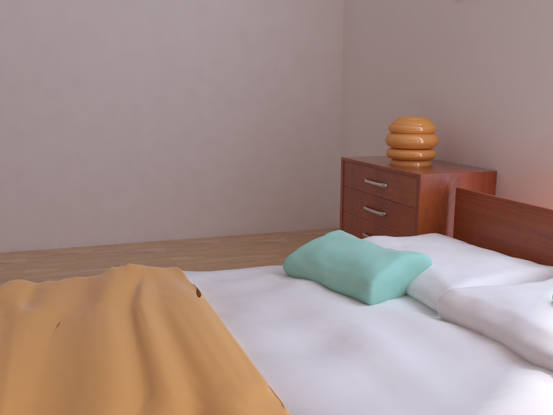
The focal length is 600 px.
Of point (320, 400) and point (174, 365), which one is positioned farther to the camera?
point (174, 365)

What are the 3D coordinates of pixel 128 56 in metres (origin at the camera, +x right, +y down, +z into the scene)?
(-0.92, -0.94, 3.76)

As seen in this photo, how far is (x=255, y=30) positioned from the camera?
13.1 ft

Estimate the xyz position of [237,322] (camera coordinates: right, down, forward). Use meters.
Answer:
(-0.11, 0.33, 1.73)

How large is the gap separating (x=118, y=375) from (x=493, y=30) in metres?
2.27

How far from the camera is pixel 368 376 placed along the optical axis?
4.64 ft

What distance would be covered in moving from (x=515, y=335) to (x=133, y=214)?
114 inches

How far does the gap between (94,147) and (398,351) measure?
2.79 metres

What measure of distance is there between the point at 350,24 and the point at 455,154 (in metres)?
1.48

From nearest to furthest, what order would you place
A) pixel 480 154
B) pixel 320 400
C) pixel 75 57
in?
pixel 320 400, pixel 480 154, pixel 75 57

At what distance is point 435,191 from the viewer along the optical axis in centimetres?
267

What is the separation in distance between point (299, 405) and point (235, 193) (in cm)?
294

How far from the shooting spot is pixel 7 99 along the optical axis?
358 centimetres

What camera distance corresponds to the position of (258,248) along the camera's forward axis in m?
3.83

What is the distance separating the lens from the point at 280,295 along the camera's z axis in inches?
76.6

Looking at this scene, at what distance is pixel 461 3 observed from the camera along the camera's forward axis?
2940 mm

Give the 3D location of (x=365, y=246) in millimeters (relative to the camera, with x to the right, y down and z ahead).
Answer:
(316, 137, 2120)

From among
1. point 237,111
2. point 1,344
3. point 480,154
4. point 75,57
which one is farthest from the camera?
point 237,111

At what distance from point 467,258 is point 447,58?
53.3 inches

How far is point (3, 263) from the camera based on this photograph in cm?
347

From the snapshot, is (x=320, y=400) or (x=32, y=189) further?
(x=32, y=189)

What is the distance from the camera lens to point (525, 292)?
5.63ft

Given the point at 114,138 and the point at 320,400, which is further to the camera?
the point at 114,138
